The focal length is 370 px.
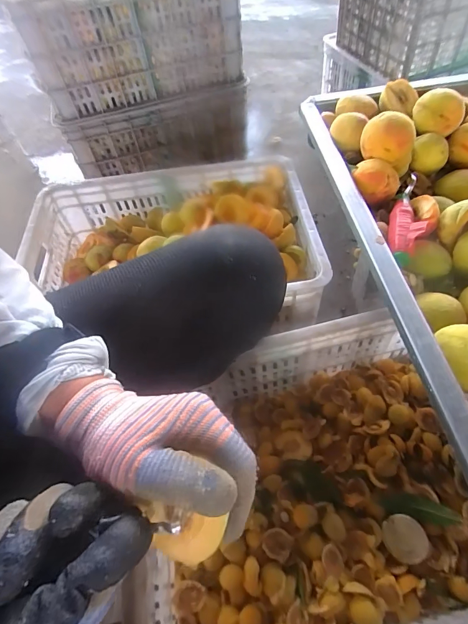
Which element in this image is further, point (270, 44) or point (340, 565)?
point (270, 44)

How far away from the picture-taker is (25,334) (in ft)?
0.866

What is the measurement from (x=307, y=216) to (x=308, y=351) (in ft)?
0.858

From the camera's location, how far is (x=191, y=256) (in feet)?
1.166

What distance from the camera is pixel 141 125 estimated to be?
98.2 cm

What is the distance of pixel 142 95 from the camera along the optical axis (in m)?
0.935

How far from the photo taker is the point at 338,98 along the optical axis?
0.530m

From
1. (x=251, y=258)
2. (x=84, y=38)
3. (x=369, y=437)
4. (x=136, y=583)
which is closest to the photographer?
(x=251, y=258)

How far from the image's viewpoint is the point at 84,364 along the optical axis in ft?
0.877

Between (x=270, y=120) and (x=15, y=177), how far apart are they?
3.245ft

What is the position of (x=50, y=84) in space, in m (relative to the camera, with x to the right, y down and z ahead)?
(-0.434, -0.541, 0.855)

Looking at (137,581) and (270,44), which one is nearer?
(137,581)

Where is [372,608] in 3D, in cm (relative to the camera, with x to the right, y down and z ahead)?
(16.5, 34.9, 45.8)

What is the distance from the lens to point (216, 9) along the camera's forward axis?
0.854 meters

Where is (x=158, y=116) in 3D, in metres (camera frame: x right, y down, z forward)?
(-0.204, -0.535, 0.974)

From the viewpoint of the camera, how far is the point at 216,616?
485mm

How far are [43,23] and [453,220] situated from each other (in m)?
0.914

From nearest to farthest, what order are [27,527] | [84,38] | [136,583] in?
[27,527] < [136,583] < [84,38]

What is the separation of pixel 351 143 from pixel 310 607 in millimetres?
581

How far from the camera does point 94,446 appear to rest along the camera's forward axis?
0.764 feet

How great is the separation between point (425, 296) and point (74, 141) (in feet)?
3.191

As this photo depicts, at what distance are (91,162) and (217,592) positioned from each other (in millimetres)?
1014

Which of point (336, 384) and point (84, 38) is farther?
point (84, 38)
